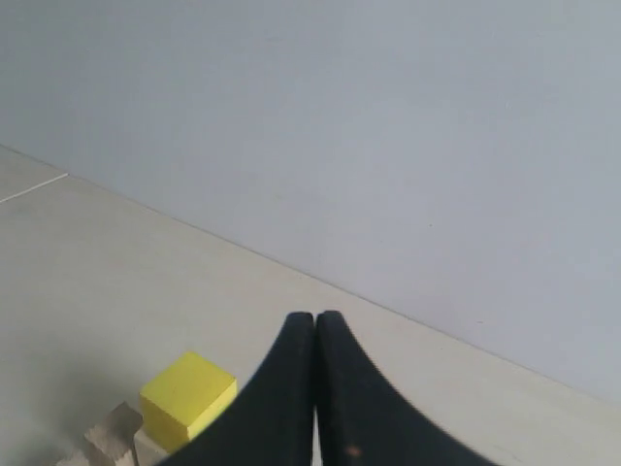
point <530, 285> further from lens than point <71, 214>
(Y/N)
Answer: N
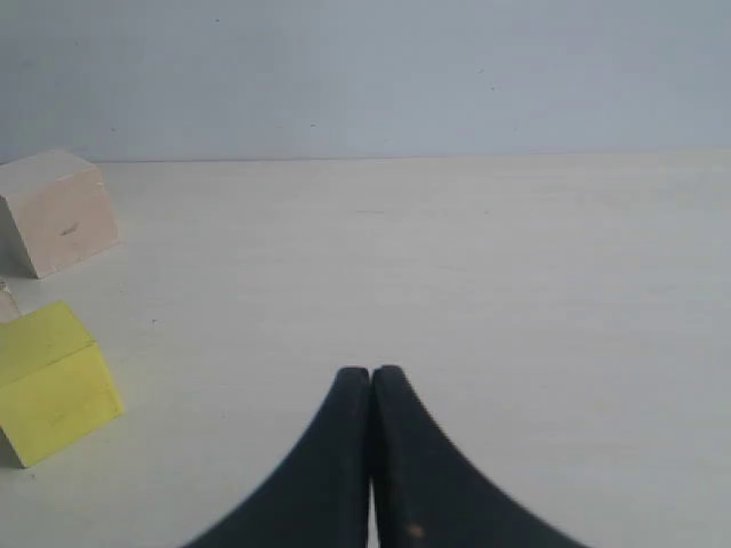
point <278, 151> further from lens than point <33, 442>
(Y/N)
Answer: Y
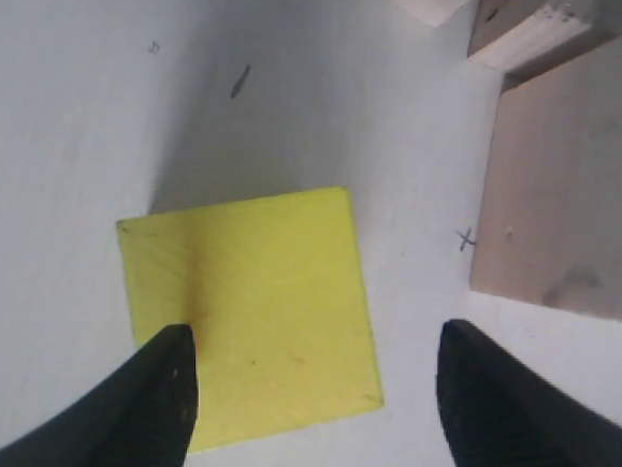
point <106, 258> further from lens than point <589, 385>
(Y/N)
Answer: N
